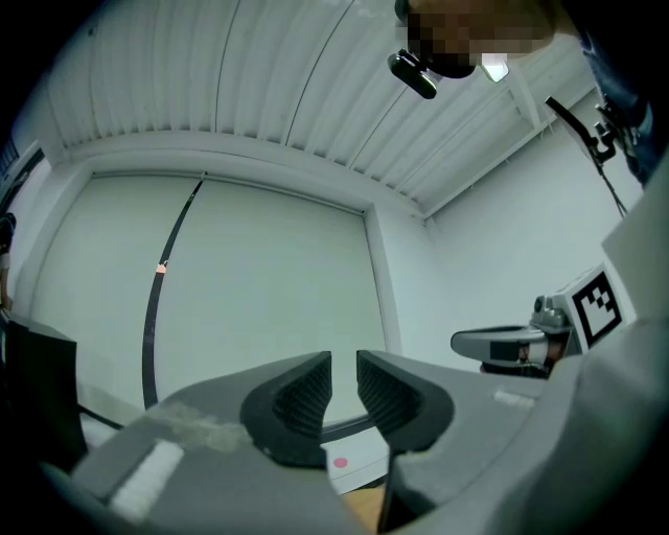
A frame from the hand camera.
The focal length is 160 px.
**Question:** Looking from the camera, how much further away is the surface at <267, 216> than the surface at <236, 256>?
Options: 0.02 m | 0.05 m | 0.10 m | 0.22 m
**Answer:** 0.22 m

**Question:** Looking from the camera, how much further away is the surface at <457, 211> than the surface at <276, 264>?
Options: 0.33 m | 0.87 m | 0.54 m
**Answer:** 0.54 m

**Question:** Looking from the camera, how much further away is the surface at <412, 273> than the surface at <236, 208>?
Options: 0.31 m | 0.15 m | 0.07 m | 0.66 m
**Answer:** 0.31 m

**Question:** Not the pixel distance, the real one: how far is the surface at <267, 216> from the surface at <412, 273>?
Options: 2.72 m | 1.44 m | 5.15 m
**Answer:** 1.44 m

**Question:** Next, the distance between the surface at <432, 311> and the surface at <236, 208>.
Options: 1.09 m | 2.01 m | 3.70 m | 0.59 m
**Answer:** 2.01 m

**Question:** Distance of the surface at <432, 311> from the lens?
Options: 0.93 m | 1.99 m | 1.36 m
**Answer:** 1.36 m

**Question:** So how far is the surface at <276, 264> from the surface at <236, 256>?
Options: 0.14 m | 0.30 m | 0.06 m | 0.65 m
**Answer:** 0.30 m

